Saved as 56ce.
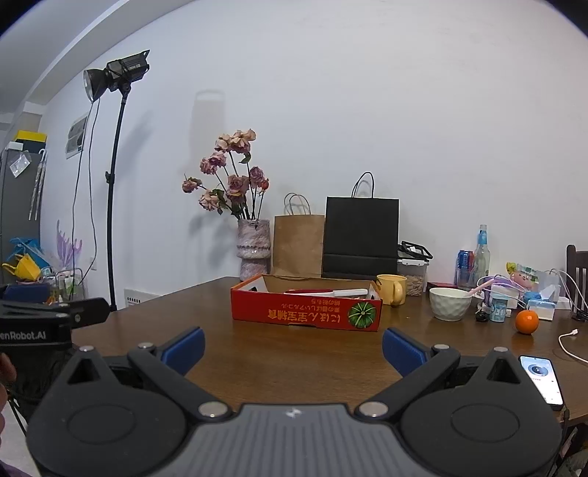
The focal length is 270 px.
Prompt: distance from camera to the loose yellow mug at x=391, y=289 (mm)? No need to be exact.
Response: 752 mm

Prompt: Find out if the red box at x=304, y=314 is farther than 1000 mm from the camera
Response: No

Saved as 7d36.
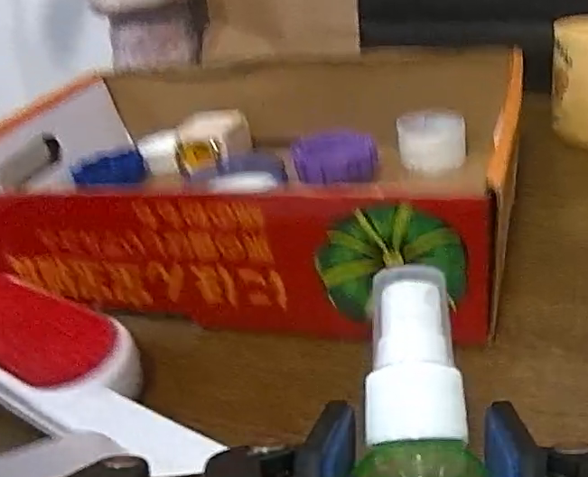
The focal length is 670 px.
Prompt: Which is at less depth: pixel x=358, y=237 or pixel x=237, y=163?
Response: Pixel x=358, y=237

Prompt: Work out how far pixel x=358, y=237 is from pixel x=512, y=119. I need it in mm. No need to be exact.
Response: 102 mm

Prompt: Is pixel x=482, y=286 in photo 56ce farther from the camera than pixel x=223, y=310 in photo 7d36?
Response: Yes

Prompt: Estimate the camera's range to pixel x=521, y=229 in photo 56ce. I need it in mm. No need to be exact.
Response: 805 mm

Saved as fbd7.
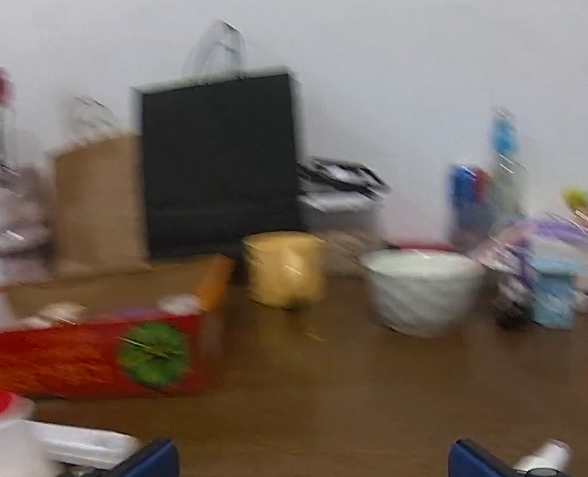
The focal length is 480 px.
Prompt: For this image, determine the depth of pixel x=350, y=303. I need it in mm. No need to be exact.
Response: 582 mm

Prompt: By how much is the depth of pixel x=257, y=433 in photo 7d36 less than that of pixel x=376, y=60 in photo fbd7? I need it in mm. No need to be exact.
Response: 533 mm

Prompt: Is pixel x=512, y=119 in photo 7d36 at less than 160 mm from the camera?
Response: No

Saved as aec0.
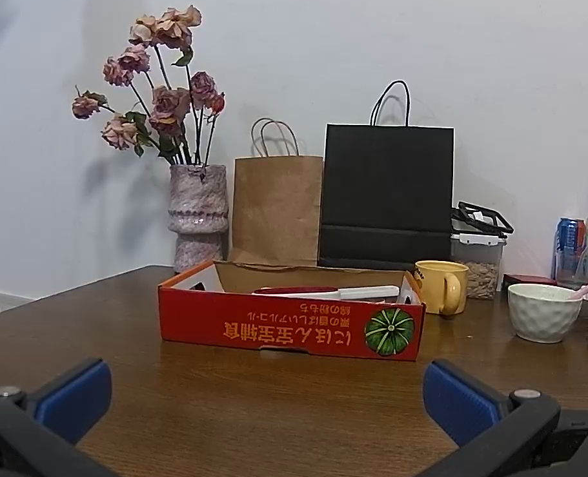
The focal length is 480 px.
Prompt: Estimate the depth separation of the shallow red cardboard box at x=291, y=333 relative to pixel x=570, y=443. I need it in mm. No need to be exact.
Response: 493 mm

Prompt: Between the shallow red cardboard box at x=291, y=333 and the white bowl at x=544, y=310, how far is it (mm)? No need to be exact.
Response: 352 mm

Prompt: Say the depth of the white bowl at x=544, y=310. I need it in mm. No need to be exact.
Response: 598 mm

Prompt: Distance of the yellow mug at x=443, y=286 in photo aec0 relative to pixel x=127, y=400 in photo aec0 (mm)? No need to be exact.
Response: 533 mm

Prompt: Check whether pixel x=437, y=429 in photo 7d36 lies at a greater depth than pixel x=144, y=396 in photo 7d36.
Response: No

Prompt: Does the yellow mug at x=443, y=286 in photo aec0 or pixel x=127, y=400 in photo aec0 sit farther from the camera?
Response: The yellow mug at x=443, y=286 in photo aec0

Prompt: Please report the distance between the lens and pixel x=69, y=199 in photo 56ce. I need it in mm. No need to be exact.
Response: 1575 mm

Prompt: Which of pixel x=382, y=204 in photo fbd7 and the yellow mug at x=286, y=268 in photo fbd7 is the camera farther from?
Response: Pixel x=382, y=204 in photo fbd7

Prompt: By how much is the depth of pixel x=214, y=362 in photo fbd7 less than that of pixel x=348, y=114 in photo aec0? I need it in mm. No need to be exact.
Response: 618 mm

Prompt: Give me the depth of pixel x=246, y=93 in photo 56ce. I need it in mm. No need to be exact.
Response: 1077 mm

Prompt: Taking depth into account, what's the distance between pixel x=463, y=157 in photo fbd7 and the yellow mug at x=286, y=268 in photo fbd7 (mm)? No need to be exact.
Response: 415 mm

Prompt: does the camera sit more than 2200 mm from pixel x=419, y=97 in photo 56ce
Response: No

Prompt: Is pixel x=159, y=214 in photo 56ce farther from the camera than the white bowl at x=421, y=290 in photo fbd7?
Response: Yes

